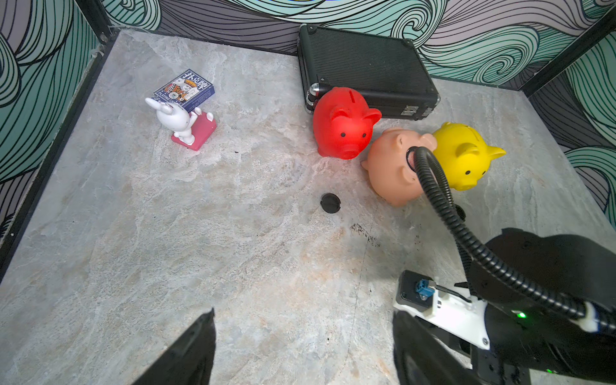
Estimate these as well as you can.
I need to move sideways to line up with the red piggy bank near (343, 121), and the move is 0.07 m to the right.
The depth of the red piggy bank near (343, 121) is 0.35 m.
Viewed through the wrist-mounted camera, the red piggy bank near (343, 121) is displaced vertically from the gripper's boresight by 0.03 m up.
